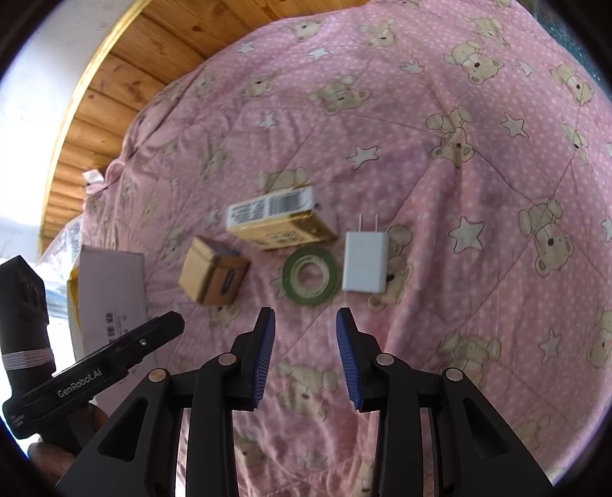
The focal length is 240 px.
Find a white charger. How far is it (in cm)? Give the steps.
Position in the image: (365, 262)
Opposite edges: (344, 252), (388, 255)
Size in pixels = √((388 - 344)² + (255 - 252)²) = 44 px
True size ≈ 3.1 cm
Depth = focal length · true size / size in pixels = 240 · 3.1 / 44 = 16.9 cm
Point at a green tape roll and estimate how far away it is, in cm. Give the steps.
Position in the image: (312, 279)
Opposite edges: (297, 249), (322, 303)
Size in pixels = √((322 - 297)² + (303 - 249)²) = 60 px
True size ≈ 4.9 cm
Depth = focal length · true size / size in pixels = 240 · 4.9 / 60 = 19.6 cm
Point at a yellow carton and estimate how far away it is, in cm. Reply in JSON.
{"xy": [279, 222], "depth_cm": 15.8}
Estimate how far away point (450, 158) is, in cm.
14.8
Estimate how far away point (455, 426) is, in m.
0.042
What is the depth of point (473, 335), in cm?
12.9
